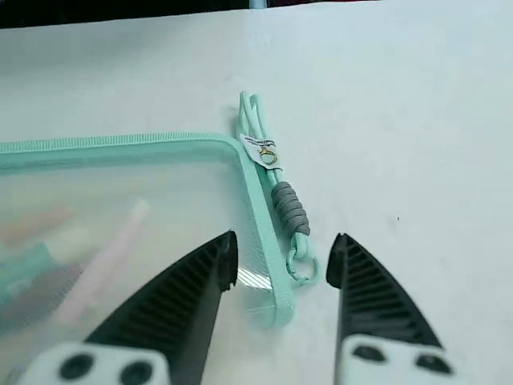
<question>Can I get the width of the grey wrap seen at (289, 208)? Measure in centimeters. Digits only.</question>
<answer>1.5</answer>
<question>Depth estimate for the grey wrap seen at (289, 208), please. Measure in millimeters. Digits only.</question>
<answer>213</answer>
